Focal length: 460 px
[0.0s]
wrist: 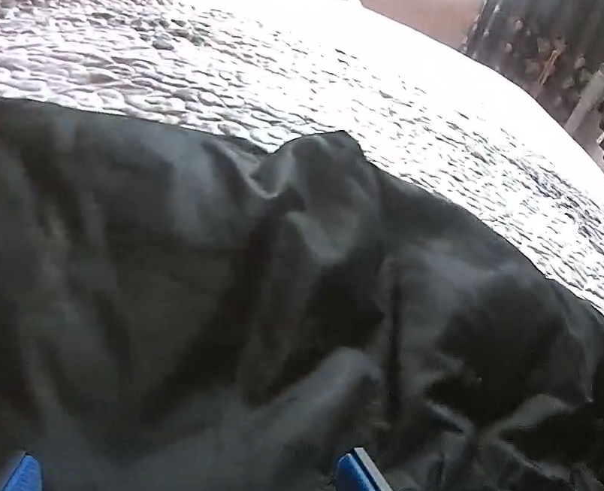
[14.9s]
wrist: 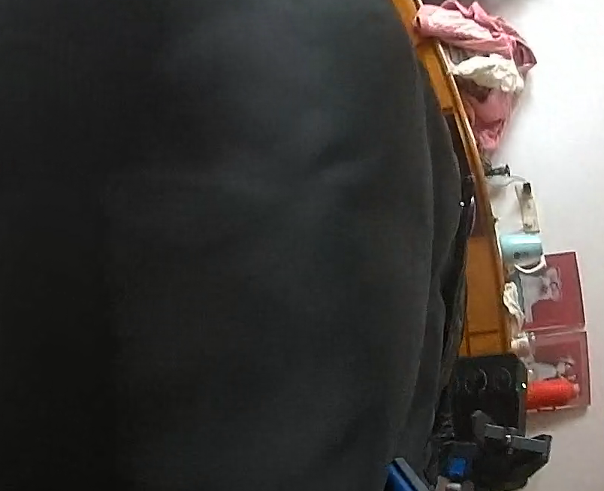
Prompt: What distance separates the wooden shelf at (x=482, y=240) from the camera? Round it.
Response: Roughly 182 centimetres.

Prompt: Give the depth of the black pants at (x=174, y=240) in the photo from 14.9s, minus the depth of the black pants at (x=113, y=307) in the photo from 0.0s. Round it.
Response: -9 centimetres.

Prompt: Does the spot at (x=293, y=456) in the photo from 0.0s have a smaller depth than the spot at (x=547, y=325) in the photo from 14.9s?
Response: Yes.

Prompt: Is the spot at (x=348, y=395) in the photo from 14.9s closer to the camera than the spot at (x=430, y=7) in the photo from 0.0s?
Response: Yes.

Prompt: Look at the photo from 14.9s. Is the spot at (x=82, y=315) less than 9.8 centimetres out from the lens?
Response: Yes.

